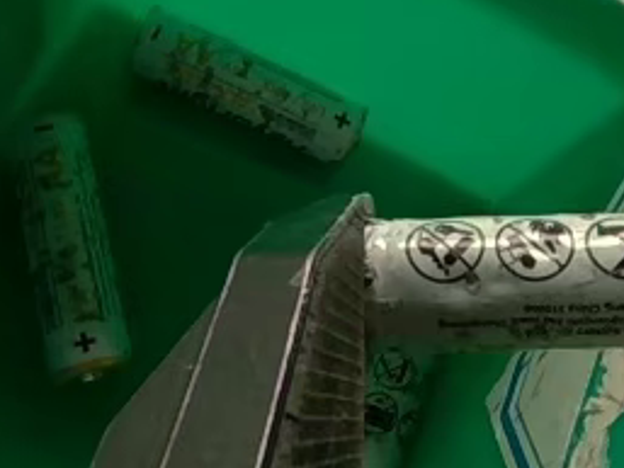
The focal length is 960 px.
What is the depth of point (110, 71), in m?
0.19
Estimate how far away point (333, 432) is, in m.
0.07
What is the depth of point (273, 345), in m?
0.07
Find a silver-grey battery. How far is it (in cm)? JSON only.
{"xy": [600, 275], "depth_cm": 9.5}
